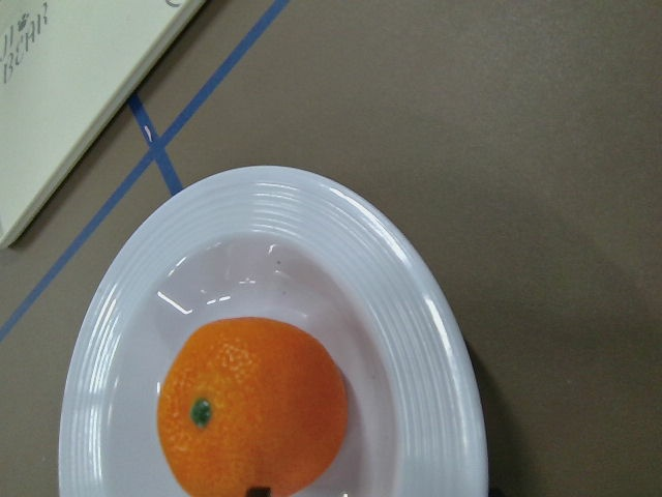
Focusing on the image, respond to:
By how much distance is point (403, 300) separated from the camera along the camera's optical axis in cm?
16.7

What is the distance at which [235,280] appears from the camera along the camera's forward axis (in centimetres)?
23.0

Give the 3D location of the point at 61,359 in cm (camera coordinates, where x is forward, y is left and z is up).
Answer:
(32.9, 18.7, -7.8)

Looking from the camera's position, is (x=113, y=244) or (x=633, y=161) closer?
(x=633, y=161)

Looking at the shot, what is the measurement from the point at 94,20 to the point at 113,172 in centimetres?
15.1

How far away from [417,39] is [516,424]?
17.3 cm

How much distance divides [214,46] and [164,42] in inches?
1.62

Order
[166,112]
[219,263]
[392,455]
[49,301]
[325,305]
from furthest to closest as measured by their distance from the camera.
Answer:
[49,301], [166,112], [219,263], [325,305], [392,455]

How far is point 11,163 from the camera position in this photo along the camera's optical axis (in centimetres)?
42.4

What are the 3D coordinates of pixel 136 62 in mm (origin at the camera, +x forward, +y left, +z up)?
(347, 142, 134)

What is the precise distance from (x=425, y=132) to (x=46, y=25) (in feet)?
1.359

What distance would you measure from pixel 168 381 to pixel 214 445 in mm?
35

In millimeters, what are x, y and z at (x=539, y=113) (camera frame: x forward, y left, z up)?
(190, -82, 53)

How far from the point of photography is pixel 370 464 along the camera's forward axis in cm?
18.3

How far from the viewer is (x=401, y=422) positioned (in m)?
0.160

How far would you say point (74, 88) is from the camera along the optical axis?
1.272 feet

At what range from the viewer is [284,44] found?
0.273 metres

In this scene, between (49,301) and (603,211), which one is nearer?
(603,211)

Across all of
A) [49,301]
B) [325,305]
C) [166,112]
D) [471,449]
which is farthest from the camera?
[49,301]

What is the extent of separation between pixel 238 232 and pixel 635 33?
178 mm

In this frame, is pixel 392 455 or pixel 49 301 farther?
pixel 49 301

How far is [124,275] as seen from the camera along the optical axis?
0.820 feet

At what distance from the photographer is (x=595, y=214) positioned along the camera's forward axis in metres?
0.173
